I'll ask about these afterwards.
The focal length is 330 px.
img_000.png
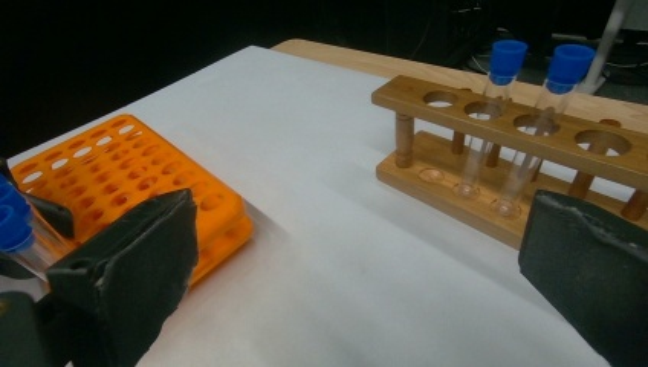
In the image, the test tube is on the right.
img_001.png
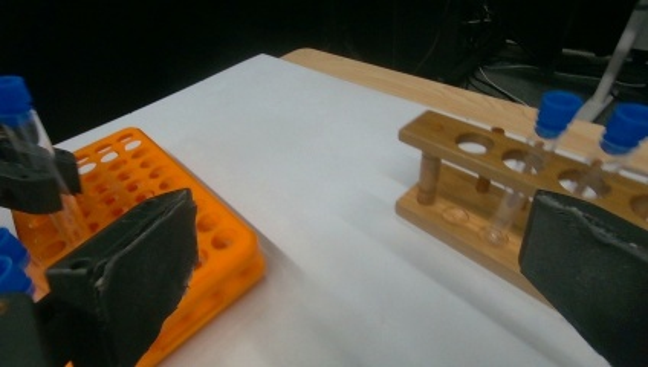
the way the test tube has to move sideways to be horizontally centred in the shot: right.
